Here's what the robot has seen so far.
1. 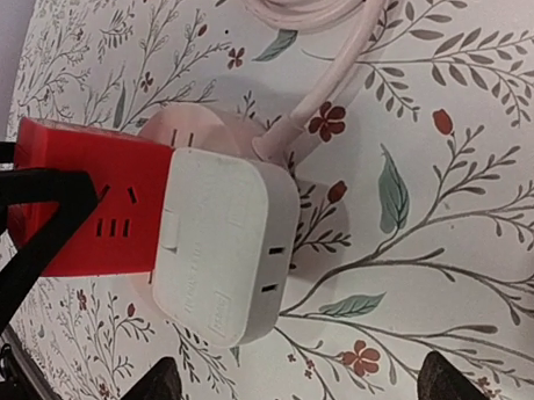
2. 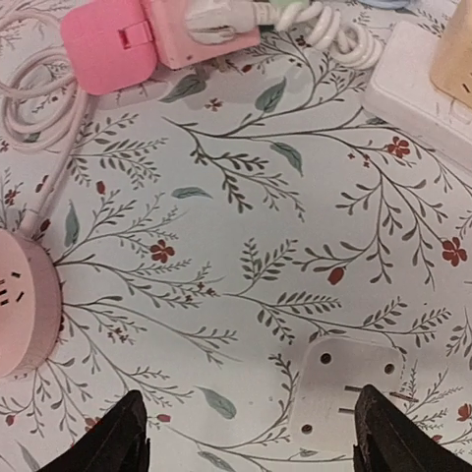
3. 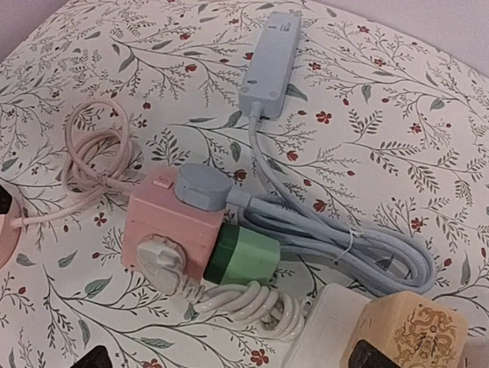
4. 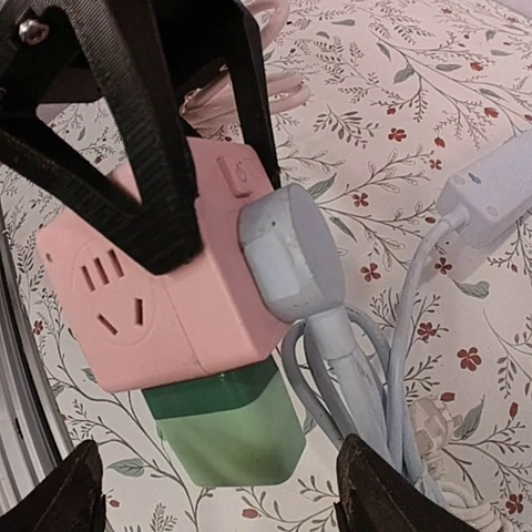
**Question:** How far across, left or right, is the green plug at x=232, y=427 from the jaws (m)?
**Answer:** Something like 0.004 m to the right.

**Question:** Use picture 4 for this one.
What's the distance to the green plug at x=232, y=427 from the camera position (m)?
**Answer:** Somewhere near 0.103 m.

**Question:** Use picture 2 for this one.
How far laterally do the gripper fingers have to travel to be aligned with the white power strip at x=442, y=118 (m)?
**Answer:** 0.117 m to the right, approximately.

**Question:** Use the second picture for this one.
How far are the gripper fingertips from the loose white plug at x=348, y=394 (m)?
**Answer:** Approximately 0.087 m.

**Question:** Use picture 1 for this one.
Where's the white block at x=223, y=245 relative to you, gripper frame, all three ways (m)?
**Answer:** You'd move 0.023 m to the left, 0.015 m up and 0.040 m forward.

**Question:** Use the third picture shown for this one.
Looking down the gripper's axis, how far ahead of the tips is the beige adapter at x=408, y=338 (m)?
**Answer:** The beige adapter at x=408, y=338 is 0.025 m ahead.

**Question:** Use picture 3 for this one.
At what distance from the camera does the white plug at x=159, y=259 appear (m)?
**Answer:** Roughly 0.173 m from the viewpoint.

